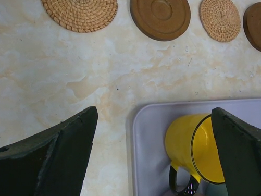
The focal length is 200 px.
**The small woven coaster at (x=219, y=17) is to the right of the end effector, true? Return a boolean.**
true

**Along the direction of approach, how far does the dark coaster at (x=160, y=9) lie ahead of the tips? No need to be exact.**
24 centimeters

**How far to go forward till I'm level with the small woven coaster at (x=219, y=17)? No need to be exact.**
28 centimeters

